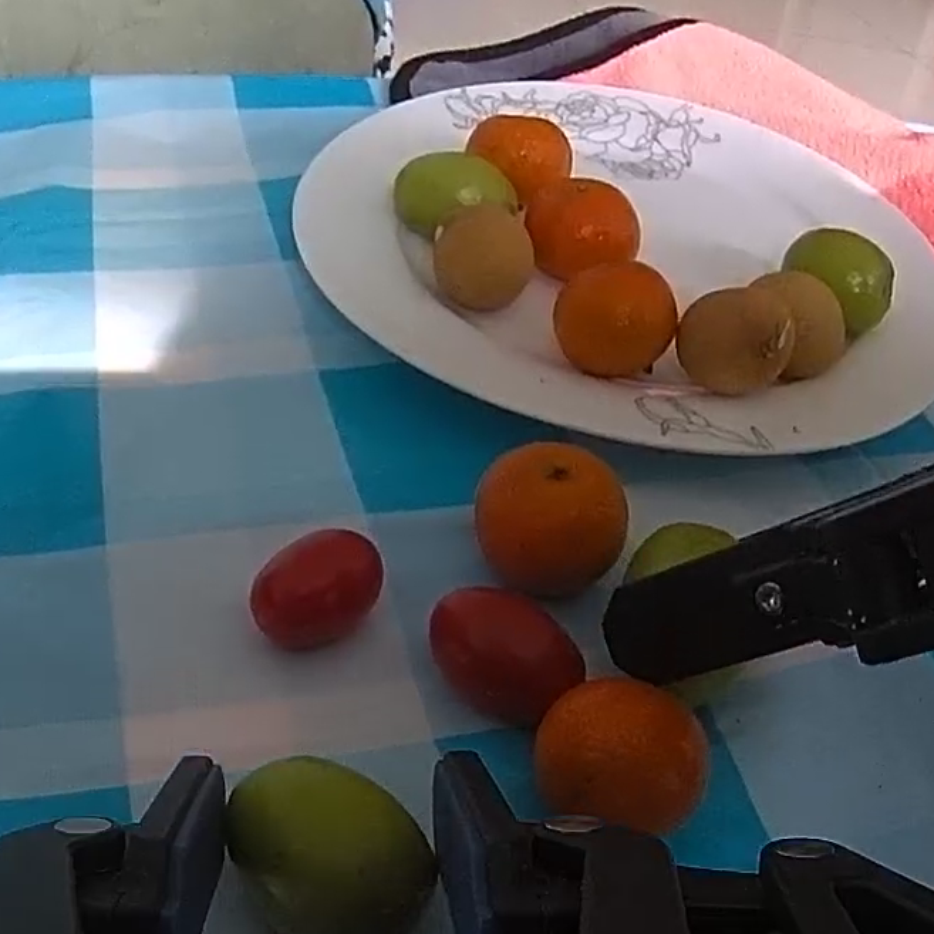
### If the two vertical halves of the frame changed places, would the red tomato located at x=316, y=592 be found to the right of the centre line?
yes

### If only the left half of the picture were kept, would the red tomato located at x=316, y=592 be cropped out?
no

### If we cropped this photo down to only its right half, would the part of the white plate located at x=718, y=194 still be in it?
yes

